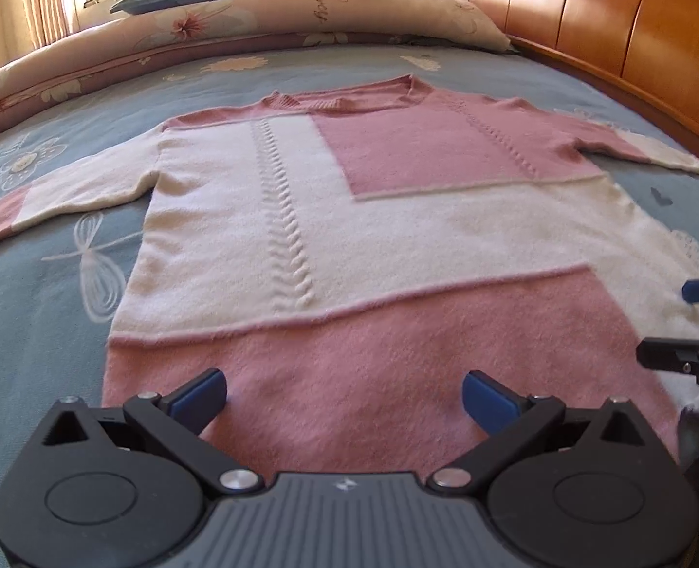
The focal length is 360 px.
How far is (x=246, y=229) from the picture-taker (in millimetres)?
230

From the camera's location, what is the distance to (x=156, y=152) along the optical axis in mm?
313

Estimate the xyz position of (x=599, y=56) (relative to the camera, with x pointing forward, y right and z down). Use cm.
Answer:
(65.5, 67.8, -61.6)

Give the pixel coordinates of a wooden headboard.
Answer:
(642, 46)

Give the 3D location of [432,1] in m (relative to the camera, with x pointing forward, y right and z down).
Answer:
(0.793, 0.242, -0.818)

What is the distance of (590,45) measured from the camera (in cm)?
67.0

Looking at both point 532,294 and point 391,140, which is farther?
point 391,140

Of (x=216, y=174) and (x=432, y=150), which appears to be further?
(x=432, y=150)

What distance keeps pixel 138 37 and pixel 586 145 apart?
3.140 ft

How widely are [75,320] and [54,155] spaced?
380 mm

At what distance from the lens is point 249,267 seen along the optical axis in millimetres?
205

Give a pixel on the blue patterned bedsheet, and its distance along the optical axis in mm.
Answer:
[33,299], 186 mm

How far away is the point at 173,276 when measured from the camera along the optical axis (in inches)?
7.82

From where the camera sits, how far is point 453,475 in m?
0.06

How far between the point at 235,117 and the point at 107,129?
22.1 cm

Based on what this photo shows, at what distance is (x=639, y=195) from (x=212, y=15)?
0.93 m

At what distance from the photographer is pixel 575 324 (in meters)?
0.18

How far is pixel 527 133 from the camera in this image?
362mm
